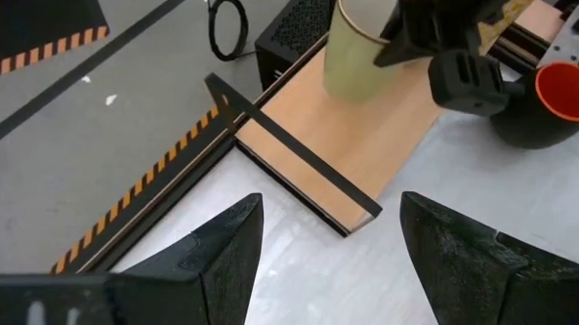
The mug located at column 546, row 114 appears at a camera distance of 39.2 centimeters.
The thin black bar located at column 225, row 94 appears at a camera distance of 29.9 centimeters.
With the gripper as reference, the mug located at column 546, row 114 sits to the right.
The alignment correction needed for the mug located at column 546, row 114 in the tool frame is 29.2 centimeters right and 3.4 centimeters down.
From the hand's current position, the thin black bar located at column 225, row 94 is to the left.
